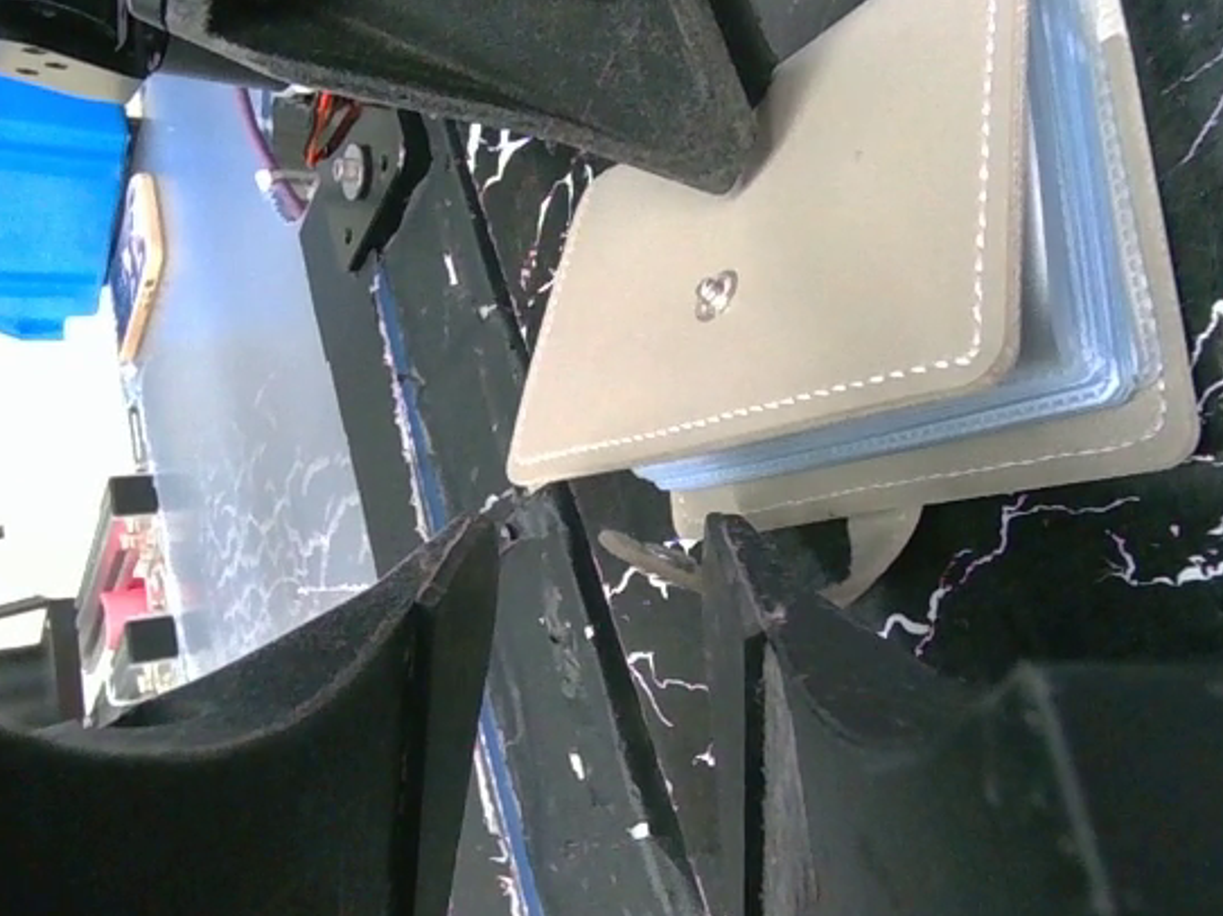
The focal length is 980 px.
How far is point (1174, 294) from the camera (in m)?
0.125
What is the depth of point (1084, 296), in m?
0.119
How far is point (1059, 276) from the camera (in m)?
0.118
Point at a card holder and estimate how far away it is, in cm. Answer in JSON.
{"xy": [865, 337], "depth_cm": 11.7}
